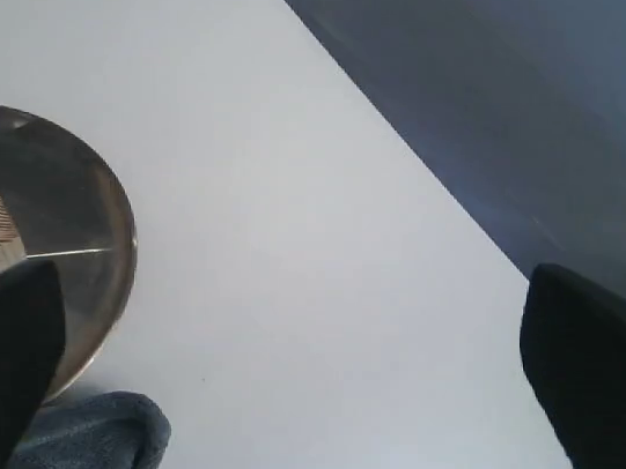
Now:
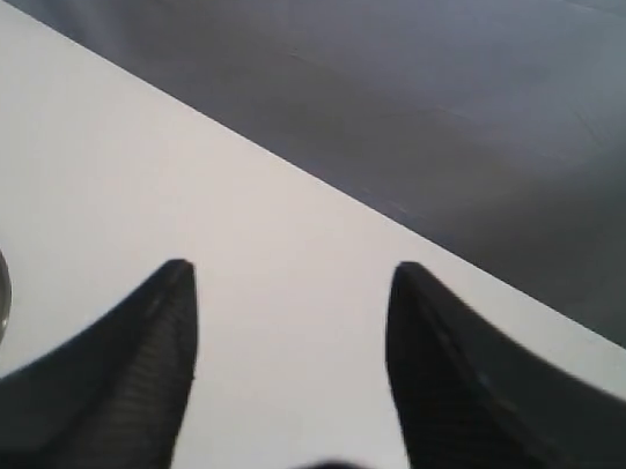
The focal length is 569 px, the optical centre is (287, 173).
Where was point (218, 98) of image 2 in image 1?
[390, 45]
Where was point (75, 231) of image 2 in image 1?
[214, 217]
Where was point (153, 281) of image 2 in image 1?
on the gripper
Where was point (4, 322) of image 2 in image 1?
[123, 308]
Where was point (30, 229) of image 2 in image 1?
[171, 202]
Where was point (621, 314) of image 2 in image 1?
out of view
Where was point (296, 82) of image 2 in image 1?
[485, 57]
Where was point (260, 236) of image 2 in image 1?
[401, 278]
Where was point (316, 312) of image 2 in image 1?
[437, 392]
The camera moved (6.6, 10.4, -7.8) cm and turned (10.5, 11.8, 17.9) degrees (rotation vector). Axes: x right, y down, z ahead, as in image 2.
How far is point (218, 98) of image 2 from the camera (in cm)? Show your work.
In image 1: (390, 45)
Lens distortion: small
With the camera's turn undone = (390, 45) rotated by (-10.5, -11.8, -17.9) degrees = (245, 144)
Disparity in y = 144 - 98 = 46 px
Pixels from centre = 144 - 173 = -29 px
Depth = (focal length * move down - pixels from centre * move ahead) / disparity = (569 * 10.4 - (-29) * (-7.8)) / 46 = (5917.6 - 226.2) / 46 = 5691.4 / 46 = 123.7 cm
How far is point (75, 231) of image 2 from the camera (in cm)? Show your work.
In image 1: (214, 217)
Lens distortion: small
With the camera's turn undone = (214, 217) rotated by (-10.5, -11.8, -17.9) degrees = (123, 370)
Disparity in y = 370 - 231 = 139 px
Pixels from centre = 370 - 173 = 197 px
Depth = (focal length * move down - pixels from centre * move ahead) / disparity = (569 * 10.4 - 197 * (-7.8)) / 139 = (5917.6 - (-1536.6)) / 139 = 7454.2 / 139 = 53.6 cm
